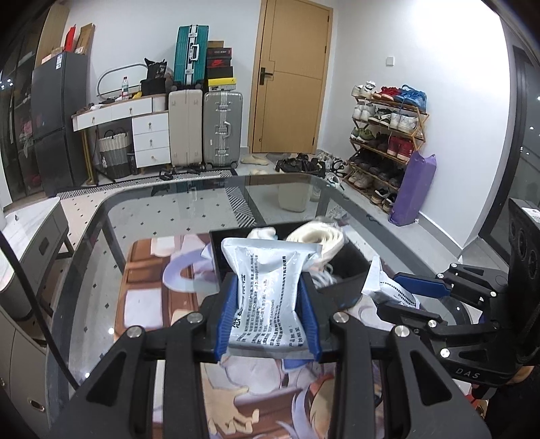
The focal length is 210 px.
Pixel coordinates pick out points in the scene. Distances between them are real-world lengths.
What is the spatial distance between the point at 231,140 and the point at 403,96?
4.894 feet

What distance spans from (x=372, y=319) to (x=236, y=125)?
1805 mm

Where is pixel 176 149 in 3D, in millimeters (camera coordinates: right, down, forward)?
(-822, -671, 1635)

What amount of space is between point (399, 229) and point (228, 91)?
1783 millimetres

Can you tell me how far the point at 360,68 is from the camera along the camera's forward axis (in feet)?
5.124

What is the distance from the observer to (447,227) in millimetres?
1127

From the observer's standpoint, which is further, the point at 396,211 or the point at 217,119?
the point at 217,119

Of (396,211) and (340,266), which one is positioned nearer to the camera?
(340,266)

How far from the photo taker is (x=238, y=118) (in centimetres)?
164.0

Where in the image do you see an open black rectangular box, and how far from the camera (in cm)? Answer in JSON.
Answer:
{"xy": [349, 266], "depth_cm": 26.1}

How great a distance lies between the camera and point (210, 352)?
64mm

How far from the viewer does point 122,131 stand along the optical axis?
4.727 feet

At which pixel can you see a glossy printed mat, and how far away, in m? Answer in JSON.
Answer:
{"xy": [149, 304], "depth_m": 0.224}

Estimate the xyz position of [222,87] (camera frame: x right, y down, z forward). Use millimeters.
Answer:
(-409, -1222, 1525)

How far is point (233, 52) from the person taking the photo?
5.248 feet

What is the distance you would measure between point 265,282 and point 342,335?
6.0 cm

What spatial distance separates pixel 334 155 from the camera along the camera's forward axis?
2.328m

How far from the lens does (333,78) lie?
78.68 inches

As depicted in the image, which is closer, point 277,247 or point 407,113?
point 277,247
